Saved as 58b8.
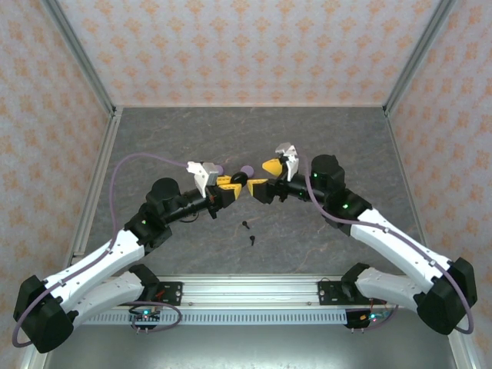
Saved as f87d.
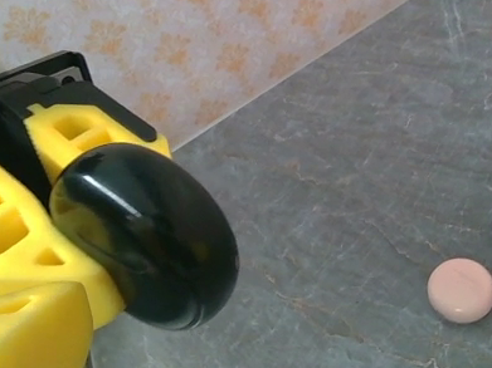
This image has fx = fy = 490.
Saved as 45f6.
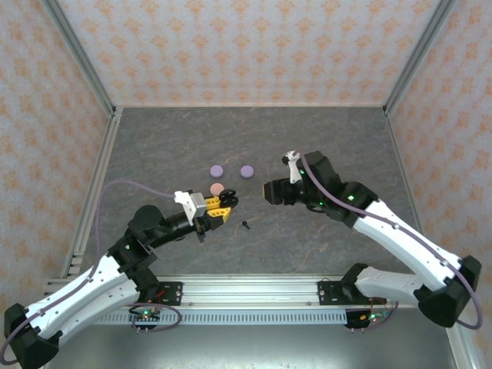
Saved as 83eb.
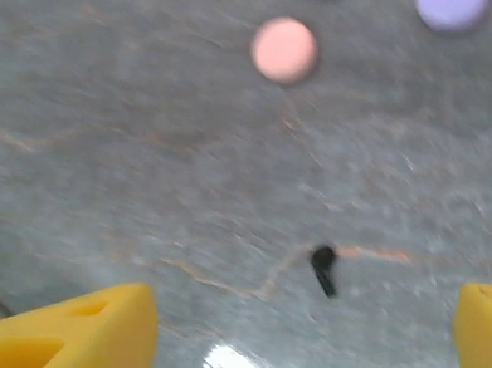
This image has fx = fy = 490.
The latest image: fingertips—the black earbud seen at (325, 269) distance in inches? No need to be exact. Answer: 9 inches.
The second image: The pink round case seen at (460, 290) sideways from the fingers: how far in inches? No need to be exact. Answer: Right by 5 inches.
